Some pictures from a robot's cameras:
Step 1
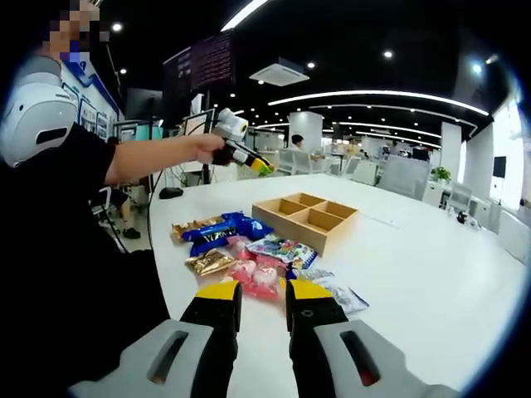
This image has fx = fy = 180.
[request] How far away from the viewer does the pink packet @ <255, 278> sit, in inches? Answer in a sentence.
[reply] The distance between the camera and the pink packet @ <255, 278> comes out to 8.5 inches.
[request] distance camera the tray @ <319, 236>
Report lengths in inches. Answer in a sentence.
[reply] Looking through the camera, the tray @ <319, 236> is about 11.7 inches away.
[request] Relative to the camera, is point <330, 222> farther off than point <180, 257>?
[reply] yes
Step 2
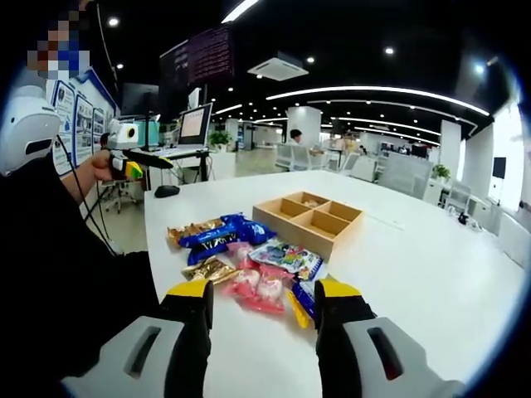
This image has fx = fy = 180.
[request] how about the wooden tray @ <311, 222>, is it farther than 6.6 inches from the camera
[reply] yes
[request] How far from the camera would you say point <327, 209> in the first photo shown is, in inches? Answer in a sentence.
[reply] Point <327, 209> in the first photo shown sits 18.9 inches from the camera.
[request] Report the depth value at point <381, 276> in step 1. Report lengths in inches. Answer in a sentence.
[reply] From the lens, point <381, 276> in step 1 is about 9.1 inches away.
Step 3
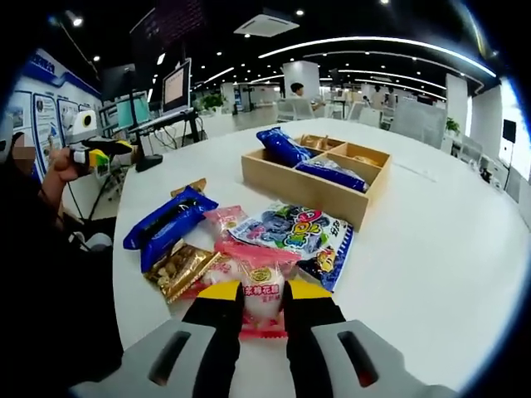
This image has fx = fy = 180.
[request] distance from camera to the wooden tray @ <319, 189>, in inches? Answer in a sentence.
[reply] The z-distance from the camera to the wooden tray @ <319, 189> is 7.6 inches.
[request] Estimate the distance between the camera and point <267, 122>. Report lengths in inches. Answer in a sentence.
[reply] The range from the camera to point <267, 122> is 166.9 inches.
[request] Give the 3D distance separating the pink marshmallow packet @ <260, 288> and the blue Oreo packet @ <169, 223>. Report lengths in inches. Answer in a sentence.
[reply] Between the pink marshmallow packet @ <260, 288> and the blue Oreo packet @ <169, 223>, the distance is 4.8 inches.
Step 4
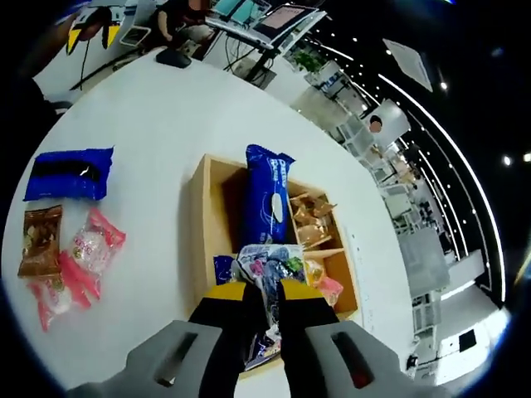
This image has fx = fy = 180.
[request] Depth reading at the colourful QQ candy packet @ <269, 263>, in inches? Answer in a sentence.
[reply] The camera is separated from the colourful QQ candy packet @ <269, 263> by 4.9 inches.
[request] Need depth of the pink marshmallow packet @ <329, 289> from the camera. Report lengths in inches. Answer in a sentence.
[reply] The z-distance from the camera to the pink marshmallow packet @ <329, 289> is 6.9 inches.
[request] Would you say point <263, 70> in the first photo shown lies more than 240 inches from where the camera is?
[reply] no
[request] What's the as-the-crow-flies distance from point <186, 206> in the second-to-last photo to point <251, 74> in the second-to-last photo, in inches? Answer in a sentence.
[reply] In the real scene, point <186, 206> in the second-to-last photo and point <251, 74> in the second-to-last photo are separated by 238.2 inches, point to point.
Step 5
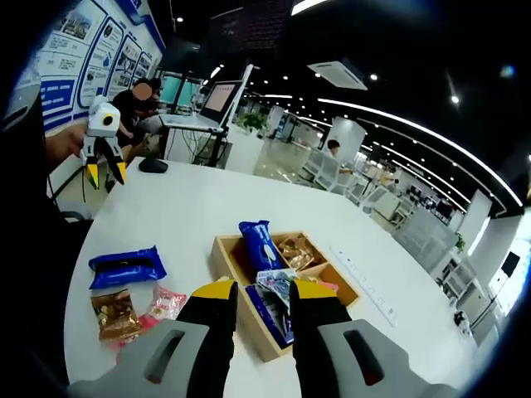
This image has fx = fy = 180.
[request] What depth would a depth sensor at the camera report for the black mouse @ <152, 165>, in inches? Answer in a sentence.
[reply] Relative to the camera, the black mouse @ <152, 165> sits at a depth of 17.9 inches.
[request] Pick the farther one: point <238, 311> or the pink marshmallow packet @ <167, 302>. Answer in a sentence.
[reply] As for point <238, 311> and the pink marshmallow packet @ <167, 302>, the farther away is point <238, 311>.
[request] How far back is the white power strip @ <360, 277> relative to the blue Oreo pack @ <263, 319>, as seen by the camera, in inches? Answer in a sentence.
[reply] The additional distance from the camera to the white power strip @ <360, 277>, beyond the blue Oreo pack @ <263, 319>, is 8.0 inches.
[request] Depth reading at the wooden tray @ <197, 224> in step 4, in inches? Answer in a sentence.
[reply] Relative to the camera, the wooden tray @ <197, 224> in step 4 sits at a depth of 5.4 inches.
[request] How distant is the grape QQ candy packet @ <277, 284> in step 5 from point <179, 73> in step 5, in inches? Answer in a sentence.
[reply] distance from point <179, 73> in step 5 to the grape QQ candy packet @ <277, 284> in step 5 is roughly 68.6 inches
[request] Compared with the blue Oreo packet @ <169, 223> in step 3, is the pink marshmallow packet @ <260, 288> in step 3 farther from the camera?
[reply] no
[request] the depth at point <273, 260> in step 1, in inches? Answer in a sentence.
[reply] The distance between the camera and point <273, 260> in step 1 comes out to 10.0 inches.
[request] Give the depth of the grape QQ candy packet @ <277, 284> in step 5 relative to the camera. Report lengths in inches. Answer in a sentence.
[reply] The distance between the lens and the grape QQ candy packet @ <277, 284> in step 5 is 8.3 inches.
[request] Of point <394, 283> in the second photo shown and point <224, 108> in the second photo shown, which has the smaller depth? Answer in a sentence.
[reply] Between point <224, 108> in the second photo shown and point <394, 283> in the second photo shown, the nearer to the camera turns out to be point <394, 283> in the second photo shown.
